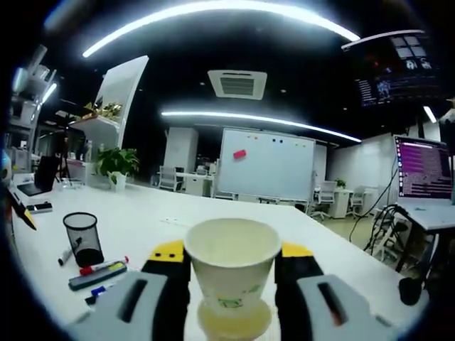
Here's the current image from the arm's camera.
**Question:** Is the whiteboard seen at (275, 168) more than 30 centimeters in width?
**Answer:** Yes.

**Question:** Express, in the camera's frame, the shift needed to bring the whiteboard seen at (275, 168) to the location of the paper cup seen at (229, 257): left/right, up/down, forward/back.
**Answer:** Left by 37.2 centimeters, down by 9.1 centimeters, back by 117.8 centimeters.

